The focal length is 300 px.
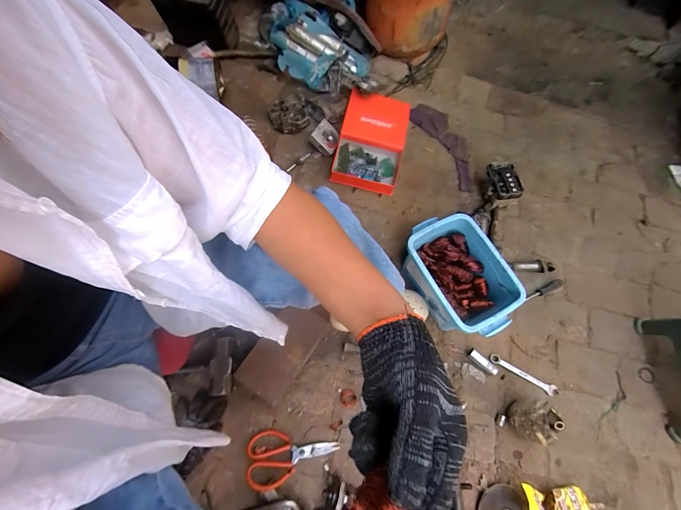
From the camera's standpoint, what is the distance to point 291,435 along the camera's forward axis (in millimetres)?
699

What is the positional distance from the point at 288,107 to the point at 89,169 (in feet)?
3.21

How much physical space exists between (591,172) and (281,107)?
3.502 ft

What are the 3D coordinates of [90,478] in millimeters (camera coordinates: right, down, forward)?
(-206, 185, 250)

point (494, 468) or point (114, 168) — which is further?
point (494, 468)

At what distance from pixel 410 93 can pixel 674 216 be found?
3.169 ft

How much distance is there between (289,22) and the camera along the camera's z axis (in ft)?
3.55

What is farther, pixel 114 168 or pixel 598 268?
pixel 598 268

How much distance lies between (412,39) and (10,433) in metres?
1.34

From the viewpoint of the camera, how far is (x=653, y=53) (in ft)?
3.72

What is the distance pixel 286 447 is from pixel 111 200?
67.7 centimetres

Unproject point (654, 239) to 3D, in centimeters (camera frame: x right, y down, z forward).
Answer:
(96.3, -4.9, 93.2)

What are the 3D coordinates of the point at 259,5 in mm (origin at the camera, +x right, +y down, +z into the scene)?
(-303, -934, 1137)

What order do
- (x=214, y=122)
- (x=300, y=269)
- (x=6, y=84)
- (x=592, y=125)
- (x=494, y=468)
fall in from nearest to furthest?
(x=6, y=84) → (x=214, y=122) → (x=300, y=269) → (x=494, y=468) → (x=592, y=125)

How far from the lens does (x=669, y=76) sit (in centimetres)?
112.3

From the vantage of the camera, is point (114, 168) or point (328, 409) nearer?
point (114, 168)

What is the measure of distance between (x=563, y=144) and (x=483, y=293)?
70.7 centimetres

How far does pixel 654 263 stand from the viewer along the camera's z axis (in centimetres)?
90.5

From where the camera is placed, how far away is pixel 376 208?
974mm

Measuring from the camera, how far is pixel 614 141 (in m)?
1.06

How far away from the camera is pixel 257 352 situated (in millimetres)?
716

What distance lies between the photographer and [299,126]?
102.8 centimetres

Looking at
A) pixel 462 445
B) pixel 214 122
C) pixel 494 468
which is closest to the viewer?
pixel 462 445
